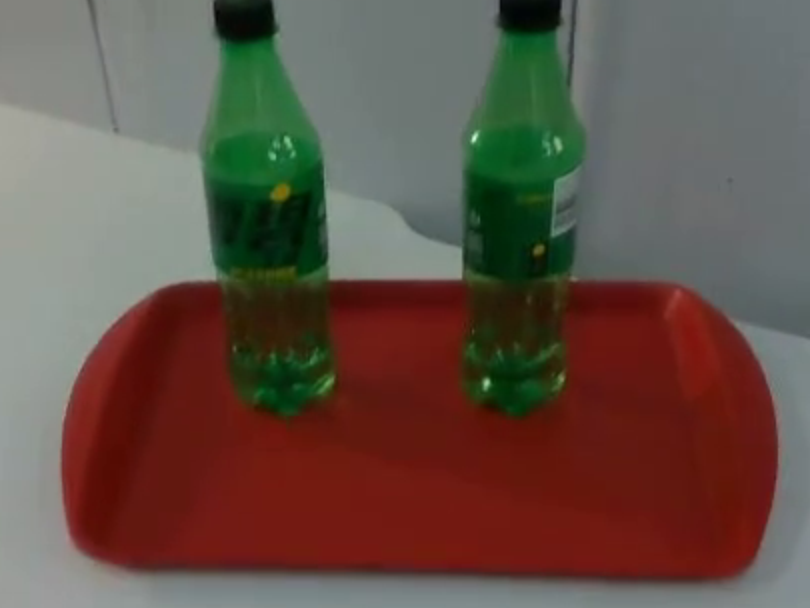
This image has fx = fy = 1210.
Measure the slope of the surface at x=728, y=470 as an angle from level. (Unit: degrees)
51 degrees
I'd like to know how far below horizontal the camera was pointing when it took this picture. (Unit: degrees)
34 degrees
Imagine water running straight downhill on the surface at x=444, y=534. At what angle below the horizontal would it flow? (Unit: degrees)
2 degrees
